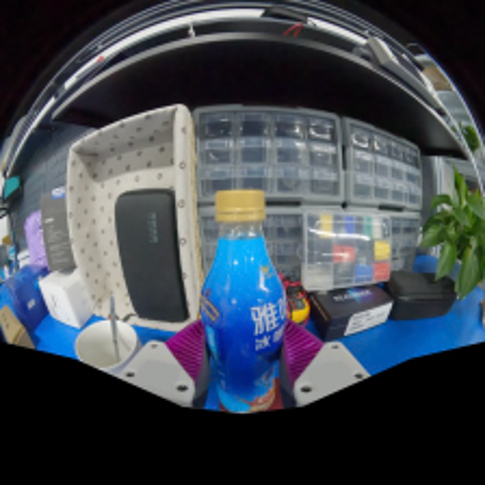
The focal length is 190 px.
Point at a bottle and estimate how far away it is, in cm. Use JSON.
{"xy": [243, 299], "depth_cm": 9.2}
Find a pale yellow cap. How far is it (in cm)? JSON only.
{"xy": [230, 206], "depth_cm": 9.7}
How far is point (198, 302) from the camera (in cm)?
27.6
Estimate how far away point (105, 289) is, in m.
0.329
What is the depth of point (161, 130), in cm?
25.1
